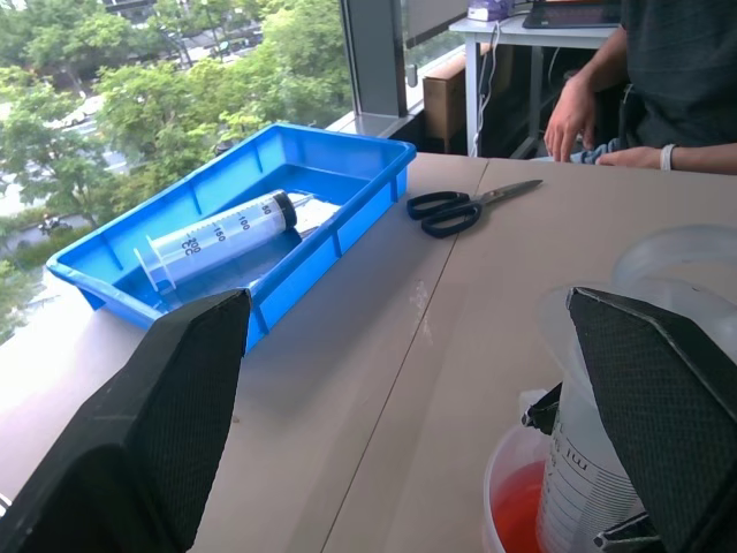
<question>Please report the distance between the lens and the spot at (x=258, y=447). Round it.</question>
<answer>32 cm.</answer>
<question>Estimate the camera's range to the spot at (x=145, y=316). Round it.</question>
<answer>38 cm.</answer>
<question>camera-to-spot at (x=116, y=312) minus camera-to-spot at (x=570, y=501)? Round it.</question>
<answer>27 cm.</answer>
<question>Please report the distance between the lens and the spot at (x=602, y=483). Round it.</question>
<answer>15 cm.</answer>
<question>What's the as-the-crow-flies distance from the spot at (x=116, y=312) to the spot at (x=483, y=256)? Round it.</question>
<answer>36 cm.</answer>
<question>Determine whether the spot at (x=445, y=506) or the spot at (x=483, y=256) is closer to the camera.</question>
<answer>The spot at (x=445, y=506).</answer>
